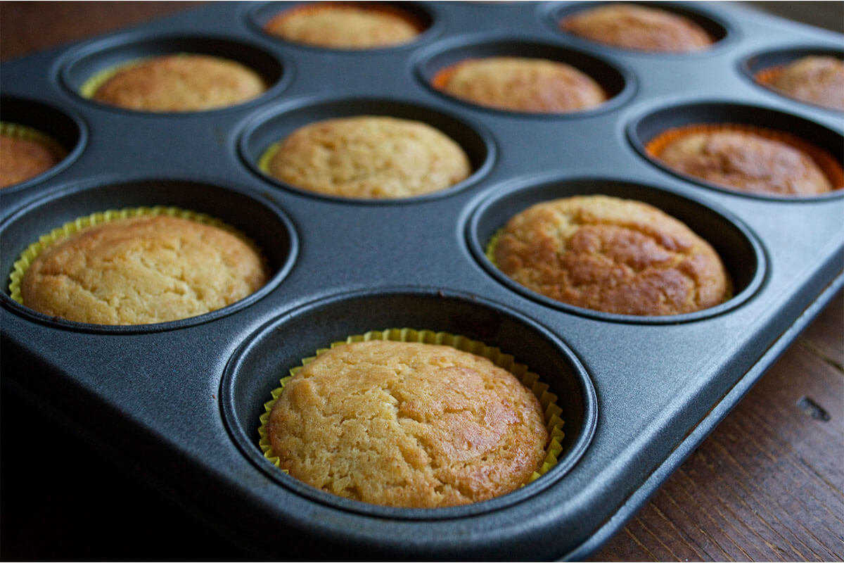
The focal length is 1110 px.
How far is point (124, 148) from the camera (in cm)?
29.5
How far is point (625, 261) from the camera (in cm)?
26.8
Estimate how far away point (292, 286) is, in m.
0.24
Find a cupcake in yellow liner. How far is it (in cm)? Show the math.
Position in the image: (413, 412)
Edges: (261, 417), (562, 424)
Size in pixels = sqrt((562 - 261)**2 + (424 - 417)**2) = 301 px
True size ~ 6.0 cm
Distance = focal length * true size / size in pixels = 1110 * 6.0 / 301 = 22.1 cm
